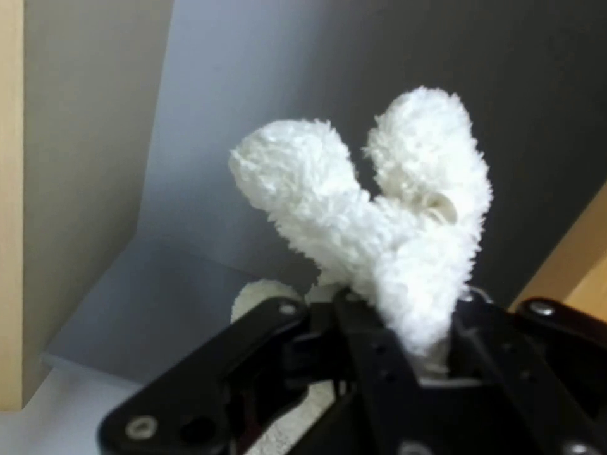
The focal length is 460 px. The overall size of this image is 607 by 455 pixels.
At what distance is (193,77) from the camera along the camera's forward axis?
37.1cm

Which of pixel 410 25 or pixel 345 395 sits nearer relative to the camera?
pixel 345 395

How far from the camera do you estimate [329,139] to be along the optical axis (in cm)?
13.5

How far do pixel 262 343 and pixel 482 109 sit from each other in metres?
0.32

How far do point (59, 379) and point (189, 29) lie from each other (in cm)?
29.4

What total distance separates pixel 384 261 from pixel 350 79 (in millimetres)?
272

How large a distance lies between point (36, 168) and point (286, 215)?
168mm

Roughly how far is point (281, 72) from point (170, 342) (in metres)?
0.23

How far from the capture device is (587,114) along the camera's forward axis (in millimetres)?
357

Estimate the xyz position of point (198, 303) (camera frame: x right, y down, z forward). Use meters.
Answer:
(-0.094, 0.068, 0.413)

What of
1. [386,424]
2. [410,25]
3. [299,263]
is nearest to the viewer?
[386,424]

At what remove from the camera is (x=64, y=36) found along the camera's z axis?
0.717 feet

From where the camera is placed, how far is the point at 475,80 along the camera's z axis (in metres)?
0.35

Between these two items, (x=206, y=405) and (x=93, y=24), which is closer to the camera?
(x=206, y=405)

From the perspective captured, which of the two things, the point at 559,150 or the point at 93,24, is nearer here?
the point at 93,24

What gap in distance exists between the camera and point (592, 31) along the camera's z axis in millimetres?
328

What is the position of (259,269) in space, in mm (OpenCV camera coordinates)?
(-44, 42, 464)

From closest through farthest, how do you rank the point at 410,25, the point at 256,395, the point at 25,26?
1. the point at 256,395
2. the point at 25,26
3. the point at 410,25

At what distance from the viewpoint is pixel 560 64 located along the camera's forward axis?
34.2 cm

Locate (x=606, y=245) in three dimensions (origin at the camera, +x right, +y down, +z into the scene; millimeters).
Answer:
(99, 6, 154)

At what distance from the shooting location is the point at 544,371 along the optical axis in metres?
0.09

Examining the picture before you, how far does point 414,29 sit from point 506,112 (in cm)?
9.7

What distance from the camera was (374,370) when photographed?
0.09 metres
